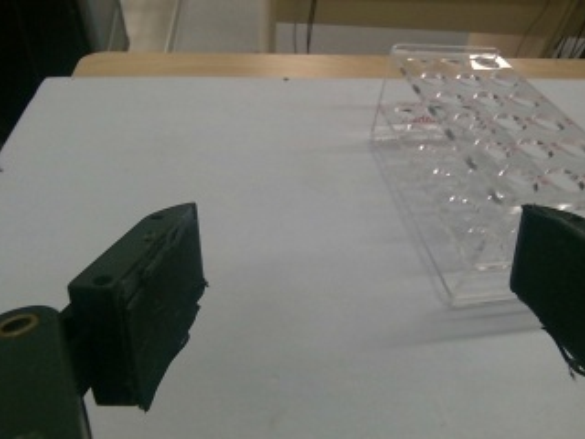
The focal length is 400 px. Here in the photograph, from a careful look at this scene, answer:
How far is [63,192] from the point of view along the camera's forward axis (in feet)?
0.803

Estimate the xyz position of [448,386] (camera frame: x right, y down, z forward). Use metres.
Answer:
(0.070, 0.074, 0.172)

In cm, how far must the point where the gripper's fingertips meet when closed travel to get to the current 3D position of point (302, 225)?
12.8

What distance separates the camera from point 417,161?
0.288 m

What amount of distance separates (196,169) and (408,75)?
148 mm

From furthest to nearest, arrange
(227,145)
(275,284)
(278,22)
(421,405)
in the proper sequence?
(278,22) → (227,145) → (275,284) → (421,405)

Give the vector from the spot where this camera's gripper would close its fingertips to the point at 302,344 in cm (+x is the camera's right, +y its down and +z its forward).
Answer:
(-1.2, 5.6, 7.2)

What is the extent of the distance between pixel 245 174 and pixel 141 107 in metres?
0.117

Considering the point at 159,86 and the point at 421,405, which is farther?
the point at 159,86

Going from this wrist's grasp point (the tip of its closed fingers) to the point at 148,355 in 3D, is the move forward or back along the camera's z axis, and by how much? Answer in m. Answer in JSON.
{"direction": "back", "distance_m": 0.038}

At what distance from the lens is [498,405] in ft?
0.547

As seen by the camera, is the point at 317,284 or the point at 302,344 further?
the point at 317,284

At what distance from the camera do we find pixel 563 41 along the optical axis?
1531 mm

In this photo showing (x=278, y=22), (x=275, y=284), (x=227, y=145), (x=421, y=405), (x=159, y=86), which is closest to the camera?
(x=421, y=405)

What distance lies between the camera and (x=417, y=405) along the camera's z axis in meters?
0.165

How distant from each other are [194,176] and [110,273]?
0.663 feet

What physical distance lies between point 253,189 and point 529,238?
18.7 centimetres

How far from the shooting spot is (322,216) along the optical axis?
244mm

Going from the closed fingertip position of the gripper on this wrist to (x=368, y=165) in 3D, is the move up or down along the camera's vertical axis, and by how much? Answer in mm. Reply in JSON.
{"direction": "up", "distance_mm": 41}

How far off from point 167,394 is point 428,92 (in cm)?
20.2

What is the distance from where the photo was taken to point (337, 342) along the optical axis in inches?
7.26

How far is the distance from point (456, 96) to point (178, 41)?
216.0 cm

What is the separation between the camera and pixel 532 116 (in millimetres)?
211

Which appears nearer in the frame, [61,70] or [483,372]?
[483,372]

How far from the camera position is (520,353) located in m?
0.185

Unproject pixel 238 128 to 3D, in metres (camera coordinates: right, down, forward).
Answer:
(-0.041, -0.069, 0.307)

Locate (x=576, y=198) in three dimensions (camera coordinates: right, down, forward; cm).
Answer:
(12.3, -0.9, 16.3)
